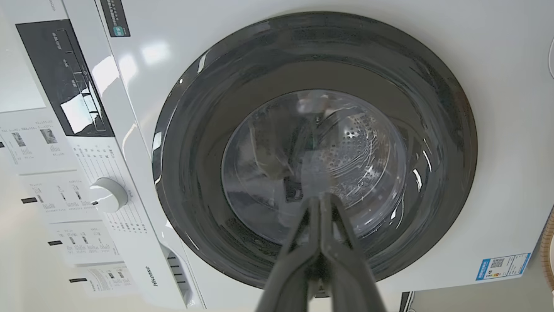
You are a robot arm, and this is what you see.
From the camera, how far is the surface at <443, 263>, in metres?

0.604

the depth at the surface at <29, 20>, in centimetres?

47.1

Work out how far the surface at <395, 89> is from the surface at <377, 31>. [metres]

0.087

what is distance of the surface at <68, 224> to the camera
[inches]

56.6

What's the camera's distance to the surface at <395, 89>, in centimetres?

43.8

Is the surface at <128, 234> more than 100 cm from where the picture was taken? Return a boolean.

false

